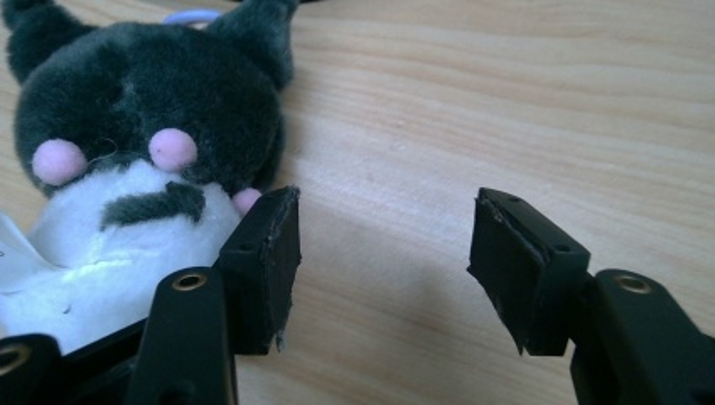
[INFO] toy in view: Yes
